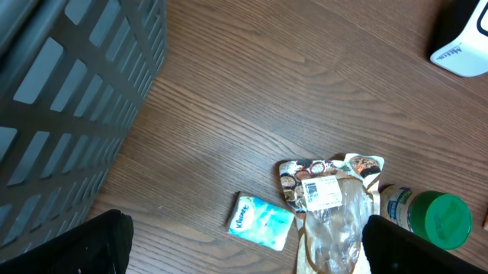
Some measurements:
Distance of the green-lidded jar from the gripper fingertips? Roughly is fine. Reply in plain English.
The gap from the gripper tips to the green-lidded jar is around 298 millimetres.
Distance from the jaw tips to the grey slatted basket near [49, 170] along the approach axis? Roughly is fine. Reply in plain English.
The grey slatted basket lies ahead of the gripper tips, along the gripper axis, by 52 millimetres.
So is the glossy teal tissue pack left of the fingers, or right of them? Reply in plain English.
To bring the tool in line with the glossy teal tissue pack, nudge it right.
